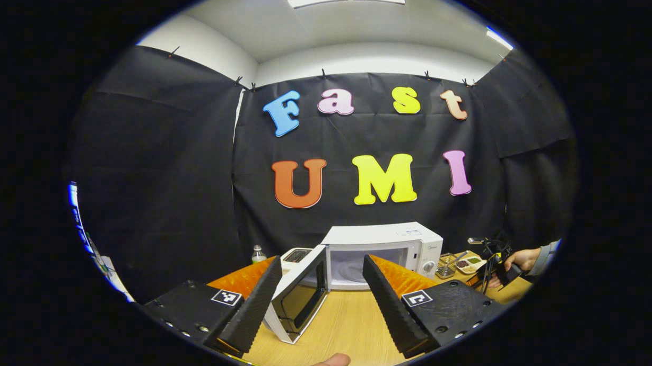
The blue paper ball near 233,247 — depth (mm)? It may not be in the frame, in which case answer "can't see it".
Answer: can't see it
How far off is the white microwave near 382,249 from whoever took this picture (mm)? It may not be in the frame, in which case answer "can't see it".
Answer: About 512 millimeters
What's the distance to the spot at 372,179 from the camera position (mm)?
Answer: About 873 millimeters
